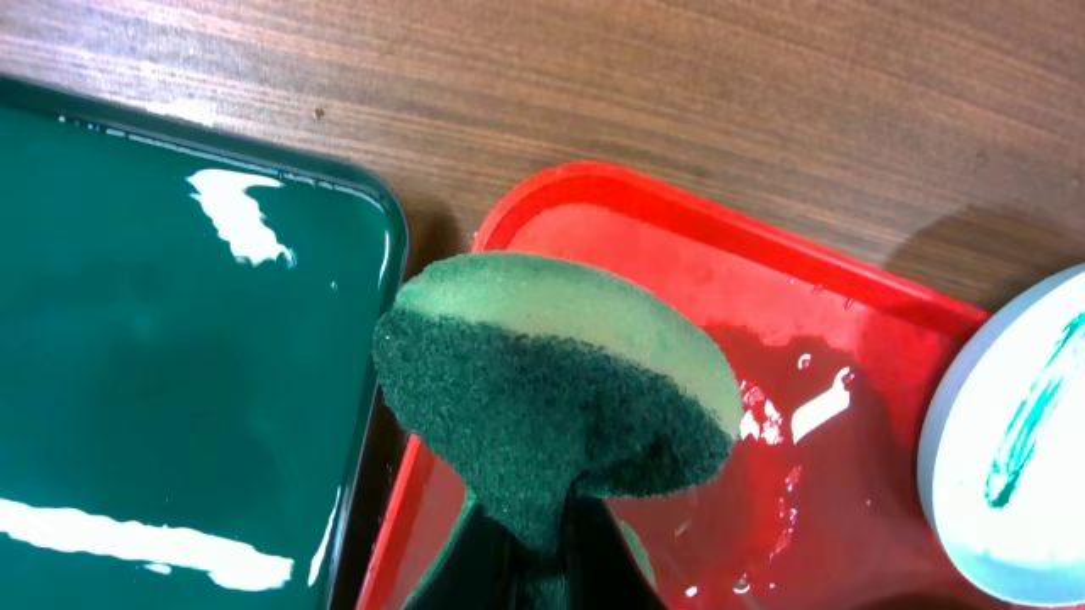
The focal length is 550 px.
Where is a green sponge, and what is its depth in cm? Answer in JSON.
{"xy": [555, 380], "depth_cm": 7.3}
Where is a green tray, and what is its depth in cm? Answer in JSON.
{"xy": [205, 246], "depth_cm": 20.5}
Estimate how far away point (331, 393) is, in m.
0.22
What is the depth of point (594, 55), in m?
0.22
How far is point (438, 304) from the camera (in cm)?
7.6
